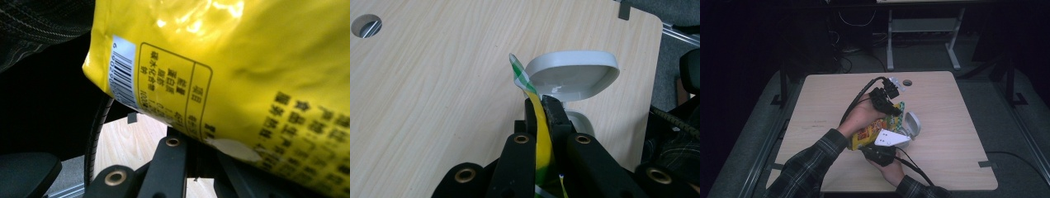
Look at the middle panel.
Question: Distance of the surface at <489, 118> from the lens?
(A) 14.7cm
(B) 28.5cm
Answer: B

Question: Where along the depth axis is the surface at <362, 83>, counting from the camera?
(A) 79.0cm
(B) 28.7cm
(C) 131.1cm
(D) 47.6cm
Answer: B

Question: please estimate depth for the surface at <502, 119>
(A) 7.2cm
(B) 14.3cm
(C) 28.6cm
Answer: C

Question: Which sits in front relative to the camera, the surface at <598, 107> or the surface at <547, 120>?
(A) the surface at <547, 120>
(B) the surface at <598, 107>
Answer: A

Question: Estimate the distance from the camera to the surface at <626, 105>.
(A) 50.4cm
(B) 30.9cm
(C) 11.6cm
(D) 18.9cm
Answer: B

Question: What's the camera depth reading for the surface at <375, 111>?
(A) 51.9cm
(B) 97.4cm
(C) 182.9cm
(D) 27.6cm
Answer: D

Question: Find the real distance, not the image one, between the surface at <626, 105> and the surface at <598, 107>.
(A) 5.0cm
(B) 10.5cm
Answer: A

